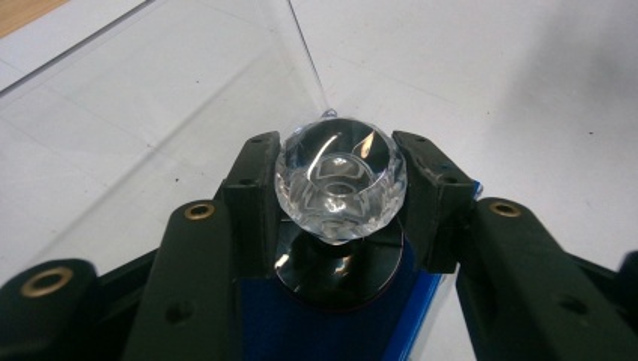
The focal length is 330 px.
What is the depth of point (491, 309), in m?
0.063
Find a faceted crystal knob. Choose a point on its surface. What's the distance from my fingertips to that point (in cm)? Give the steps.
Where the fingertips would meet: pixel (333, 167), depth ~ 10.8 cm
Faceted crystal knob: pixel (339, 169), depth ~ 8.1 cm
Forward = object depth - fingertip depth = 8.1 - 10.8 = -2.7 cm
Right of the fingertips ~ 0.0 cm
Down from the fingertips ~ 0.2 cm
Straight-line distance = sqrt(forward**2 + right**2 + down**2) = sqrt((-2.7)**2 + 0.0**2 + 0.2**2) = 2.7 cm
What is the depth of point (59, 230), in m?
0.154
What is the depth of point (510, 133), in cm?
18.9
